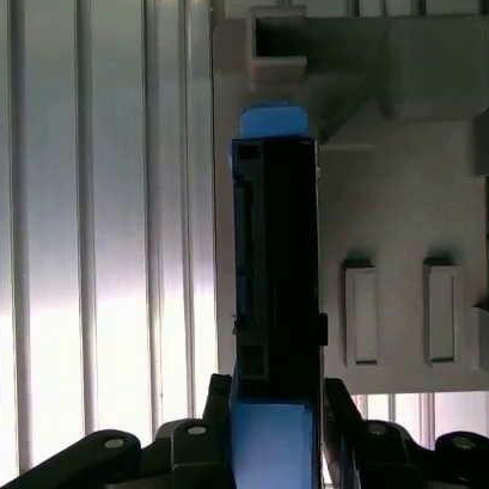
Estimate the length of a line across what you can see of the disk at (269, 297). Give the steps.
Real span: about 2.1 cm
Opposite edges: (235, 297), (317, 298)
Apparent span = sqrt((317 - 235)^2 + (298 - 297)^2) = 82 px
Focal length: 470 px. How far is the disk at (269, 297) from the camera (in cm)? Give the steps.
Depth = focal length * real span / apparent span = 470 * 2.1 / 82 = 12.0 cm
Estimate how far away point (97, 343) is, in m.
0.279
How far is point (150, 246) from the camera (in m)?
0.279
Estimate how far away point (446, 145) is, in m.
0.272
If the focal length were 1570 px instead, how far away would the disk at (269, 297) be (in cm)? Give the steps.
Depth = focal length * real span / apparent span = 1570 * 2.1 / 82 = 40.2 cm
